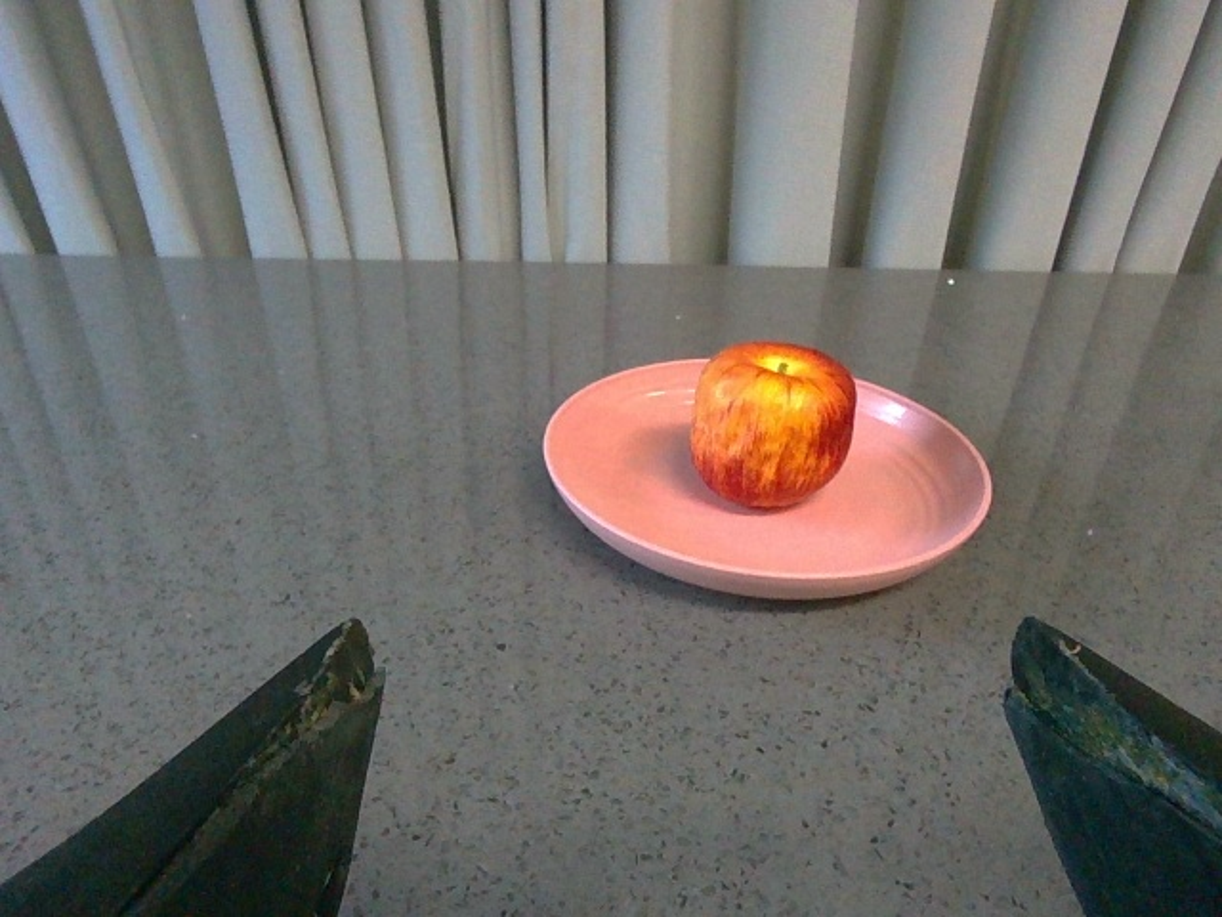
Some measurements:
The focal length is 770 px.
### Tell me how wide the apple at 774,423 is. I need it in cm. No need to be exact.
7 centimeters.

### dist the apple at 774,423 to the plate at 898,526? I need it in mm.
78 millimeters.

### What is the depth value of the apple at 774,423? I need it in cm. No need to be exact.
30 centimeters.

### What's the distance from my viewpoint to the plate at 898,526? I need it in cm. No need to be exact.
32 centimeters.

